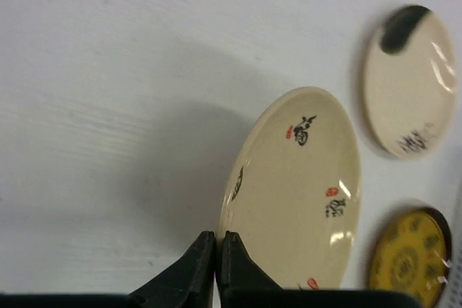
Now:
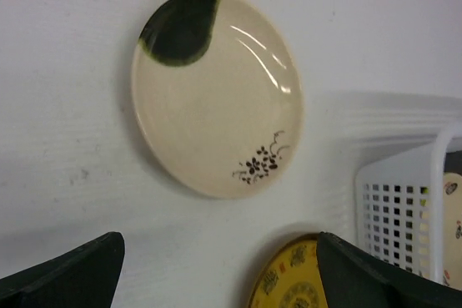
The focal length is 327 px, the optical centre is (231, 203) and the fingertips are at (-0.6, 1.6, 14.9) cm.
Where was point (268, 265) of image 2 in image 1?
[399, 219]
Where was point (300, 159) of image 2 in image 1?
[435, 152]
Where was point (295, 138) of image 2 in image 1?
[442, 131]
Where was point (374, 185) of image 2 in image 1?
out of view
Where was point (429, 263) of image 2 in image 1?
out of view
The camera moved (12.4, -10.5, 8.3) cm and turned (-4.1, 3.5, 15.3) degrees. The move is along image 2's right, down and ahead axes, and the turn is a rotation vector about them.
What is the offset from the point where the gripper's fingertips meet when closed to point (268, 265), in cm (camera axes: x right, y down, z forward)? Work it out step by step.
In image 1: (399, 219)
Lens distortion: small
Corrected for the turn = (399, 219) rotated by (4.1, -3.5, -15.3) degrees = (371, 155)
Parallax in y = 155 − 265 = -110 px
Pixels from centre = 155 − 203 = -48 px
Depth = (focal length × move down − pixels from centre × move ahead) ÷ parallax = (327 × (-10.5) − (-48) × 8.3) ÷ (-110) = (-3433.5 − (-398.4)) ÷ (-110) = -3035.1 ÷ (-110) = 27.6 cm
Right of the camera = (x − centre x) × depth ÷ focal length = (268 − 231) × 27.6 ÷ 327 = 3.1 cm
Down from the camera = (y − centre y) × depth ÷ focal length = (265 − 203) × 27.6 ÷ 327 = 5.2 cm
Offset = (right, down, depth) − fingertips = (3.1, 5.2, 27.6) − (-0.6, 1.6, 14.9) = (3.7, 3.6, 12.7) cm
Is that point where the fingertips would close? no
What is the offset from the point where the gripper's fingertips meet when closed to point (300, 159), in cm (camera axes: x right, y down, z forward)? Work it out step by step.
In image 1: (435, 152)
Lens distortion: small
Corrected for the turn = (435, 152) rotated by (4.1, -3.5, -15.3) degrees = (389, 81)
Parallax in x = 389 − 300 = 89 px
Pixels from centre = 389 − 231 = 158 px
Depth = (focal length × move right − pixels from centre × move ahead) ÷ parallax = (327 × 12.4 − 158 × 8.3) ÷ 89 = (4054.8 − 1311.4) ÷ 89 = 2743.4 ÷ 89 = 30.8 cm
Right of the camera = (x − centre x) × depth ÷ focal length = (300 − 231) × 30.8 ÷ 327 = 6.5 cm
Down from the camera = (y − centre y) × depth ÷ focal length = (159 − 203) × 30.8 ÷ 327 = -4.1 cm
Offset = (right, down, depth) − fingertips = (6.5, -4.1, 30.8) − (-0.6, 1.6, 14.9) = (7.1, -5.7, 15.9) cm
Is that point where the fingertips would close? no
